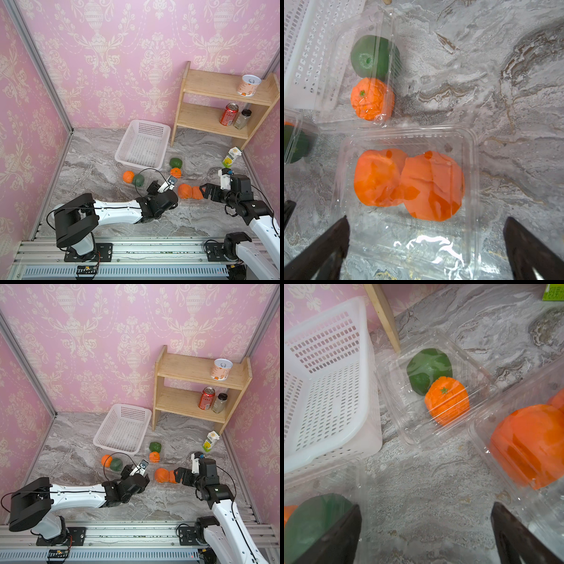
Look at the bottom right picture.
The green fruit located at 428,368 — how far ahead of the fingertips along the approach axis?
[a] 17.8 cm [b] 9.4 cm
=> a
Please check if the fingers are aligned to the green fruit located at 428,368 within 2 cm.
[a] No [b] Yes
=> a
